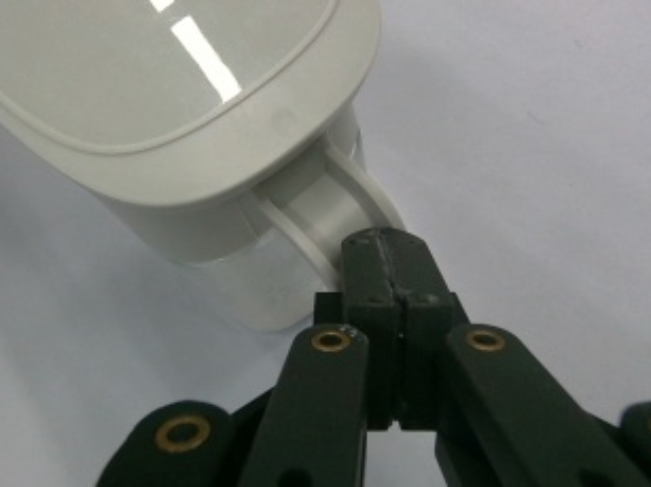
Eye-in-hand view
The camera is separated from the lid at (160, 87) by 10.5 cm.
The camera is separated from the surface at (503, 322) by 16.8 cm.
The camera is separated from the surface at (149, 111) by 10.3 cm.
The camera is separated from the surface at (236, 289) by 14.8 cm.
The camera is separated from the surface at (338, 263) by 9.9 cm.
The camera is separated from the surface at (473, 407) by 6.2 cm.
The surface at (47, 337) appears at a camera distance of 20.6 cm.
